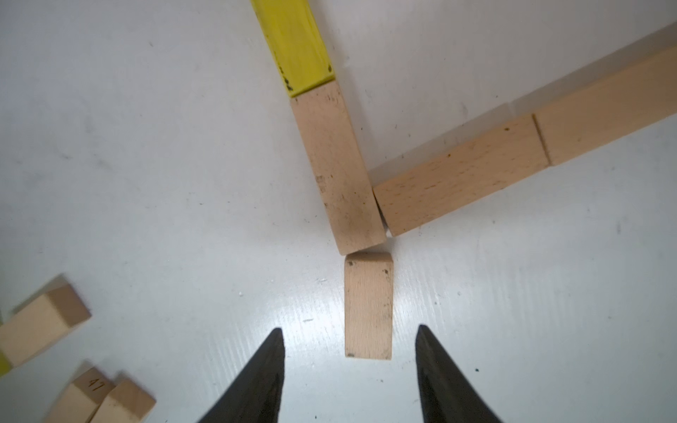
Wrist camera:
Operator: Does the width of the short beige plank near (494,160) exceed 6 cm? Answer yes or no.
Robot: No
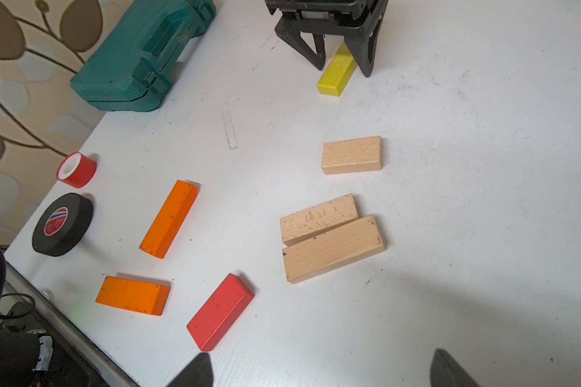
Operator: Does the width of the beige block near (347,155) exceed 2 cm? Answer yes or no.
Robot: Yes
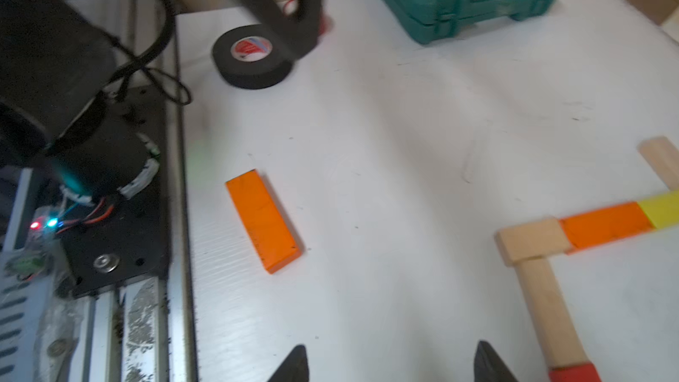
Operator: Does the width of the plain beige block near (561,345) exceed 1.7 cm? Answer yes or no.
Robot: Yes
